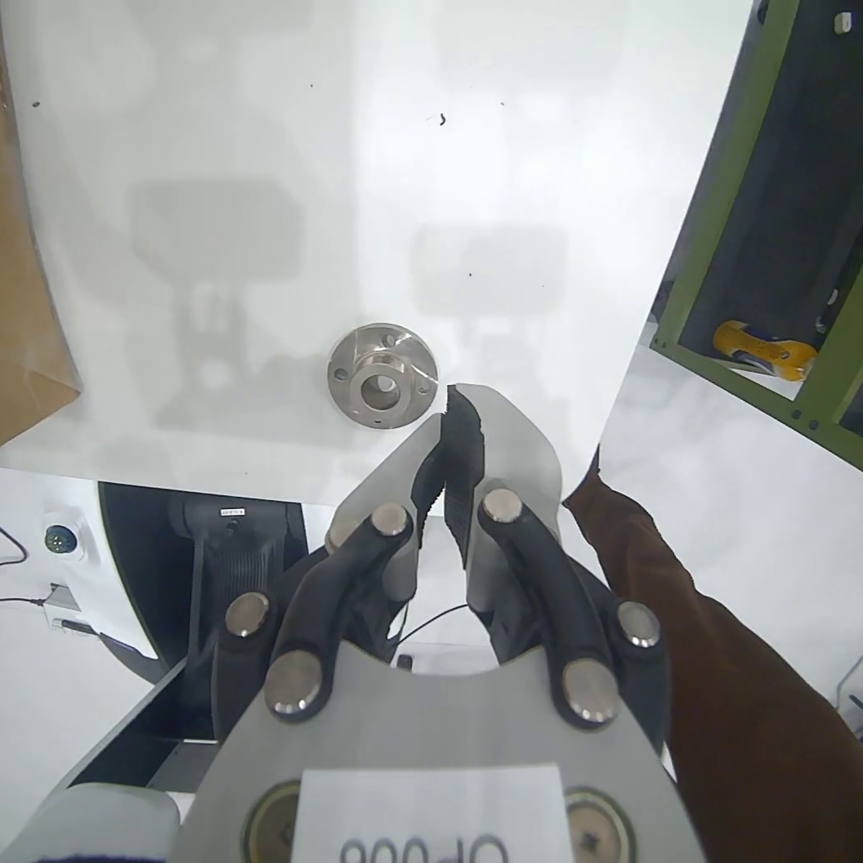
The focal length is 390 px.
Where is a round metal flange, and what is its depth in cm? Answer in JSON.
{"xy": [380, 369], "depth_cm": 18.7}
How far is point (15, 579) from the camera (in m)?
1.03
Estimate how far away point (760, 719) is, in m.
0.37
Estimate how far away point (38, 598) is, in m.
1.06
